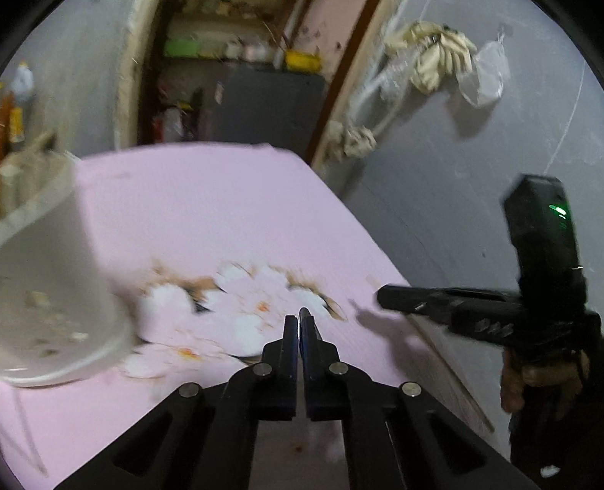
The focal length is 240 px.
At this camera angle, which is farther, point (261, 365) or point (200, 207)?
point (200, 207)

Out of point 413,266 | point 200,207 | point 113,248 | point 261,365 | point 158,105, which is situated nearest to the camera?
point 261,365

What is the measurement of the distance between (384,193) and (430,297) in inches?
28.63

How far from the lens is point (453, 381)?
0.177 meters

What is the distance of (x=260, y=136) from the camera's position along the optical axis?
41.73 inches

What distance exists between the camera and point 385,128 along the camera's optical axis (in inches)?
29.28

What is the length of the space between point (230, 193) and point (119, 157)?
19.7cm

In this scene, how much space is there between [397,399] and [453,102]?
77.4cm

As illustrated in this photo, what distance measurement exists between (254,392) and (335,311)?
0.489ft

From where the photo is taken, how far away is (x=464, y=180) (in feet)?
1.746

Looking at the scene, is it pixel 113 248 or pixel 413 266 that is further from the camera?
pixel 413 266

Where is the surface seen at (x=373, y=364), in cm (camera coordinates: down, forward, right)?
(9.9, 17.4, 6.1)

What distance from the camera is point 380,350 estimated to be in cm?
18.7

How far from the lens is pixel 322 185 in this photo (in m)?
0.382

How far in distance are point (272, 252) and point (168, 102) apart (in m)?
1.766

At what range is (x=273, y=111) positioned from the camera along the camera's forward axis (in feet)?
3.249

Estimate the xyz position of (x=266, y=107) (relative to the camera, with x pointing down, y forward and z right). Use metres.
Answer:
(-0.644, 0.956, -0.161)

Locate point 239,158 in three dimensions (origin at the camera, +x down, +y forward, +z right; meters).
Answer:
(-0.140, 0.354, -0.100)

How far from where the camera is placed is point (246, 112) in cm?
92.6

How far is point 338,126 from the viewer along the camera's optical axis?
706 mm

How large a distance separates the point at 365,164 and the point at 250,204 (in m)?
0.710

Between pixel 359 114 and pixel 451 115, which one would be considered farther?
pixel 359 114

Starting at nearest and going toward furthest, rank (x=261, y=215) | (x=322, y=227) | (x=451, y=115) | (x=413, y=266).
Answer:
(x=261, y=215), (x=322, y=227), (x=451, y=115), (x=413, y=266)
